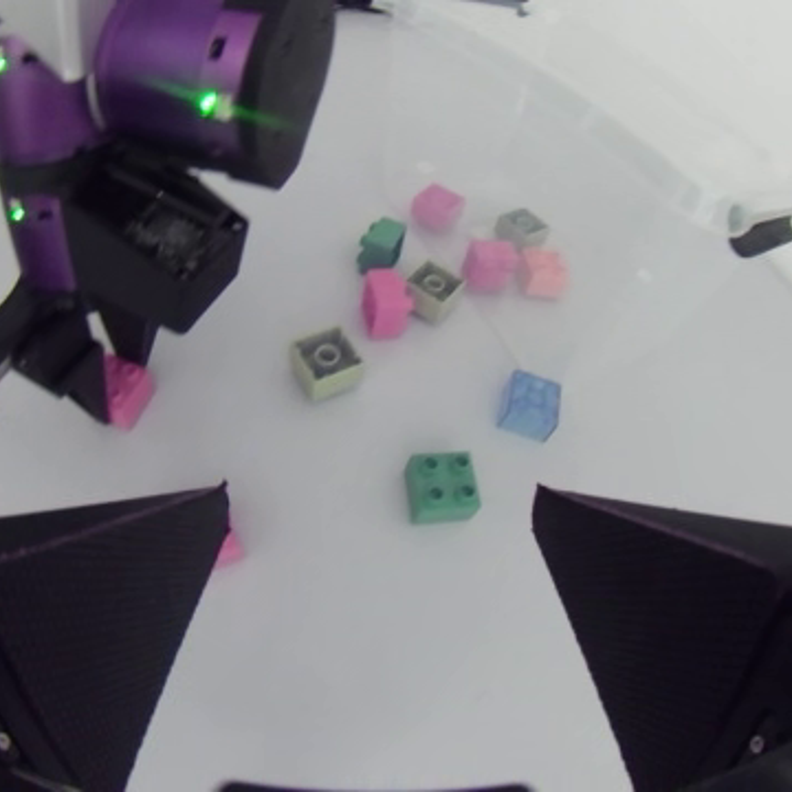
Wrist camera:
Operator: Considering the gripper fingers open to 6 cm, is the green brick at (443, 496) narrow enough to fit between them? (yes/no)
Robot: Yes.
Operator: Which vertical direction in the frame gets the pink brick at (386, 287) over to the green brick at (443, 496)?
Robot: down
